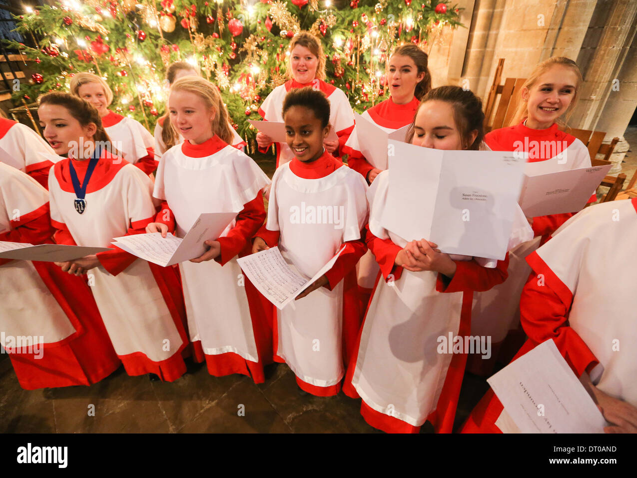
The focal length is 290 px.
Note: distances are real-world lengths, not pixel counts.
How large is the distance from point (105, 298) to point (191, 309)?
0.54 meters

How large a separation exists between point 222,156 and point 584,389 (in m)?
1.92

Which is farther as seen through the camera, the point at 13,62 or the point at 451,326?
the point at 13,62

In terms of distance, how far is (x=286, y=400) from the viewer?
7.02 ft

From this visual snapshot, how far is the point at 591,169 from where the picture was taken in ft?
4.90

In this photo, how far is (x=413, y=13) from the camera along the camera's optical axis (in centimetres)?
433

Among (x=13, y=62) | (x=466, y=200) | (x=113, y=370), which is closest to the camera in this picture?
(x=466, y=200)

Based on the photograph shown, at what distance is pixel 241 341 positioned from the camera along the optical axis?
2.12m

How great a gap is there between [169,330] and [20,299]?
934 mm

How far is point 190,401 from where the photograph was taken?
84.9 inches

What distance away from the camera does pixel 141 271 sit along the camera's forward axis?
193cm

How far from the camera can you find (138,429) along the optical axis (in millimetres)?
2007

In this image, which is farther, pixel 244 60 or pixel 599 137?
pixel 244 60

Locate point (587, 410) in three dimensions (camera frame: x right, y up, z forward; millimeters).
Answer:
(895, -572, 979)

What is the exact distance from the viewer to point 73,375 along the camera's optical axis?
7.27 feet

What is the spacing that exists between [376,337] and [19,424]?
259cm

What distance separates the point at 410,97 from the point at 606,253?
1861 millimetres

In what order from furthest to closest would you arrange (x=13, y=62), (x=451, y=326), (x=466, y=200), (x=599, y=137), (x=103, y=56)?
1. (x=13, y=62)
2. (x=103, y=56)
3. (x=599, y=137)
4. (x=451, y=326)
5. (x=466, y=200)

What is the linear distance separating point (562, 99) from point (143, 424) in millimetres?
3465

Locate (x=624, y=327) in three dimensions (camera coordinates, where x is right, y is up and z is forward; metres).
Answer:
(1.07, -0.31, 1.03)

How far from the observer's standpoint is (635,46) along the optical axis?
4.04 metres

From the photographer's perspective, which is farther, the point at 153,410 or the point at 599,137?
the point at 599,137

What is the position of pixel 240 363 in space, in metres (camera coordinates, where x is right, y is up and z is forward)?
(-0.60, -0.95, 2.24)
